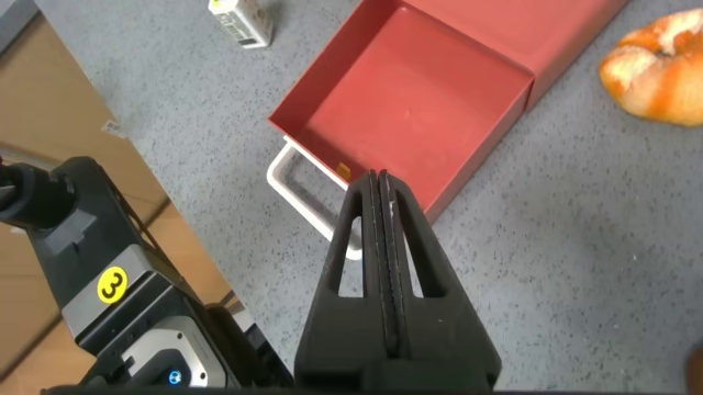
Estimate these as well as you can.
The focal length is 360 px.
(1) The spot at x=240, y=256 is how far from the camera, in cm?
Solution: 41.8 cm from the camera.
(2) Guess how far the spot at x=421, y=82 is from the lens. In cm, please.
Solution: It's 39.1 cm away.
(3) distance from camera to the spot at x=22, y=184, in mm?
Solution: Around 484 mm.
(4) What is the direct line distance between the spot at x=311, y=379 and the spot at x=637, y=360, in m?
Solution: approx 0.333 m
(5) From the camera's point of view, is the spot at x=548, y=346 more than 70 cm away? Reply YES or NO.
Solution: NO
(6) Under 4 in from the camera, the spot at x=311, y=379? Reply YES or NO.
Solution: YES
